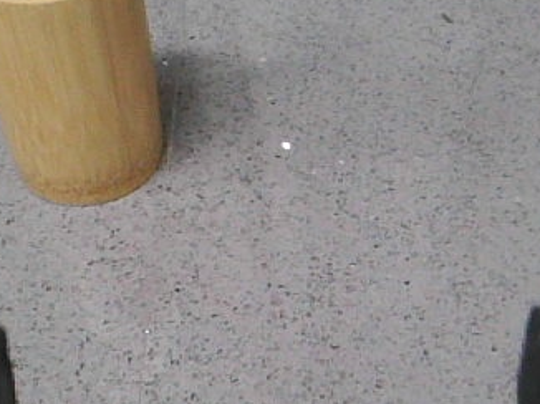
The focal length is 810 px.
1. Imagine arms parked at each side of the frame. Which arm, right or left, would need to stretch more to reach the bamboo cup located at column 62, row 48?
right
2. Which side of the bamboo cup located at column 62, row 48 do I nudge, right or left, so it ends up farther from the middle of the image?
right
